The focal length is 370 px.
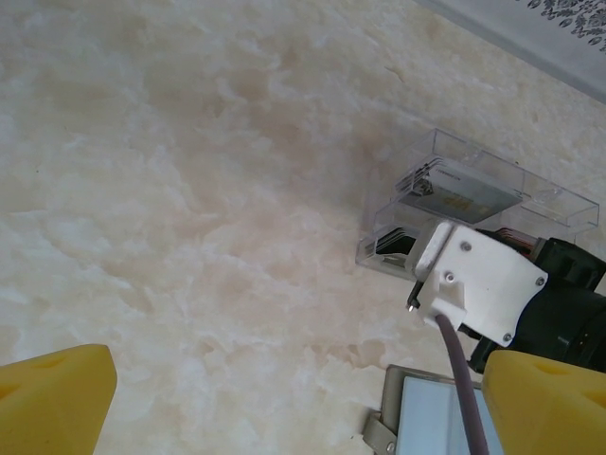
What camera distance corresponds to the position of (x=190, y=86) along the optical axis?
33.3 cm

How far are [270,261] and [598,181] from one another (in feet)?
1.663

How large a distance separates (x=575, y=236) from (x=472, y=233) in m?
0.372

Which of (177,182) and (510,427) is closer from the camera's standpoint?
(510,427)

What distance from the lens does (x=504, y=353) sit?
8.8 cm

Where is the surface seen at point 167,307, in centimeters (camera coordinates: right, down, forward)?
(-10.2, 6.0, 29.1)

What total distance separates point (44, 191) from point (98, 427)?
24.7 centimetres

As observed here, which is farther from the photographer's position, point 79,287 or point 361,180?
point 361,180

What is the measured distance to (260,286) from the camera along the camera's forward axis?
0.321m

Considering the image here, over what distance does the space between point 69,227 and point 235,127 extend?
0.525 ft

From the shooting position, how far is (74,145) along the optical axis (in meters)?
0.289

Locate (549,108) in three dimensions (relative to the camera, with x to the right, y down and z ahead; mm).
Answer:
(356, -172, 518)

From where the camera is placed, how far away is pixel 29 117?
28.1 cm

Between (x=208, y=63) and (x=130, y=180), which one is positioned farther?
(x=208, y=63)

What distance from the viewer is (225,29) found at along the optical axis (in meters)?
0.356

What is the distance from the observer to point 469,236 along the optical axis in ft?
0.704

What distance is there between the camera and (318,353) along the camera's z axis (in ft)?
1.078

